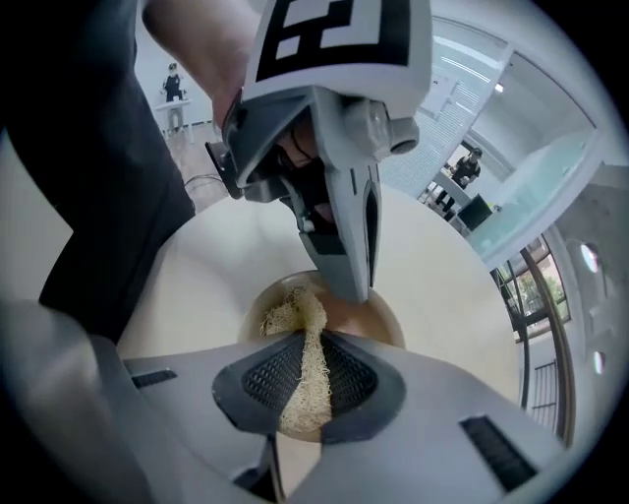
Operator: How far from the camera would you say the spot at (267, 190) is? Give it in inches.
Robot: 4.3 in from the camera.
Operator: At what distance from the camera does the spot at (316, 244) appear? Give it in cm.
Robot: About 10.1 cm from the camera.
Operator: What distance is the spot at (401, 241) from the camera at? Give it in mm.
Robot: It's 271 mm away.
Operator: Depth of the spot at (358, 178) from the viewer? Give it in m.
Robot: Maybe 0.094 m.
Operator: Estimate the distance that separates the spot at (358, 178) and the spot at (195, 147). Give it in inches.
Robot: Just about 106.9 in.
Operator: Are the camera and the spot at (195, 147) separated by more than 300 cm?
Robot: Nope.
